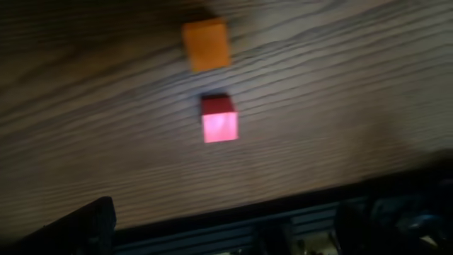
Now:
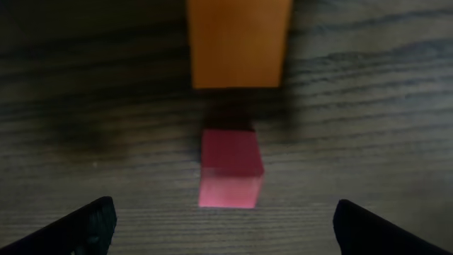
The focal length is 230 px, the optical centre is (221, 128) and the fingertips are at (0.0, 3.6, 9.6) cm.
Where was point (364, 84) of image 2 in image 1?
[284, 58]
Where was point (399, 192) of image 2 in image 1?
[335, 124]
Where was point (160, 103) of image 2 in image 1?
[174, 88]
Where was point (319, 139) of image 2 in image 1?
[270, 95]
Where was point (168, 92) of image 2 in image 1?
[178, 81]
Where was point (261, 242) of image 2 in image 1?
[256, 180]
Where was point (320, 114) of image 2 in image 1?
[264, 79]
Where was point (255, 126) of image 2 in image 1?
[230, 93]
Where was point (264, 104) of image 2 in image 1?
[231, 79]
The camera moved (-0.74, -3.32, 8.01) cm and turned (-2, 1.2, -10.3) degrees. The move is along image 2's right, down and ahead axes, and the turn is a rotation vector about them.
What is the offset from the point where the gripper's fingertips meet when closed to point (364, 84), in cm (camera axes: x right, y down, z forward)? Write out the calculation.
Same point in image 1: (284, 58)
Lens distortion: small
Corrected for the turn = (284, 58) rotated by (2, -1.2, 10.3) degrees = (292, 62)
Parallax in x = 292 − 364 = -72 px
Pixels from centre = 292 − 221 = 71 px
Depth = (focal length × move right − pixels from centre × move ahead) / parallax = (230 × (-0.74) − 71 × 8.01) / (-72) = (-170.2 − 568.71) / (-72) = -738.91 / (-72) = 10.3 cm
Right of the camera = (x − centre x) × depth / focal length = (364 − 221) × 10.3 / 230 = 6.4 cm
Down from the camera = (y − centre y) × depth / focal length = (84 − 128) × 10.3 / 230 = -2.0 cm
Offset = (right, down, depth) − fingertips = (6.4, -2.0, 10.3) − (0.0, 3.6, 9.6) = (6.4, -5.6, 0.7) cm
Is that point where the fingertips would close? no
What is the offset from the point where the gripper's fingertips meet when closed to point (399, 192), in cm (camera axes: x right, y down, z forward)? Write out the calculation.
Same point in image 1: (335, 124)
Lens distortion: small
Corrected for the turn = (335, 124) rotated by (2, -1.2, 10.3) degrees = (329, 136)
Parallax in x = 329 − 399 = -70 px
Pixels from centre = 329 − 221 = 108 px
Depth = (focal length × move right − pixels from centre × move ahead) / parallax = (230 × (-0.74) − 108 × 8.01) / (-70) = (-170.2 − 865.08) / (-70) = -1035.28 / (-70) = 14.8 cm
Right of the camera ≈ 11.6 cm
Down from the camera ≈ 4.2 cm
Offset = (right, down, depth) − fingertips = (11.6, 4.2, 14.8) − (0.0, 3.6, 9.6) = (11.6, 0.6, 5.2) cm
Is that point where the fingertips would close? no
